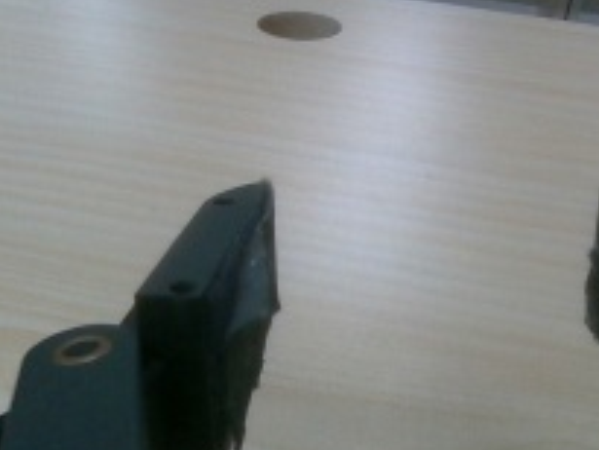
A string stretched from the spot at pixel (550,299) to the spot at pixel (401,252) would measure 4.9 centimetres.
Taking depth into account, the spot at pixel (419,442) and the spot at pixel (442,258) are 6.9 centimetres apart.
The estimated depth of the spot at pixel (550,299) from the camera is 18.9 centimetres.
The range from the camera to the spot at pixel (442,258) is 20.3 centimetres.
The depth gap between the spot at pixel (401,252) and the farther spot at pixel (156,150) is 4.8 centimetres.
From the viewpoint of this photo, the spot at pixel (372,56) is 33.8 centimetres away.
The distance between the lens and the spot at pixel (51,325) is 18.0 centimetres.
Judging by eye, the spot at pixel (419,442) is 15.0 centimetres from the camera.
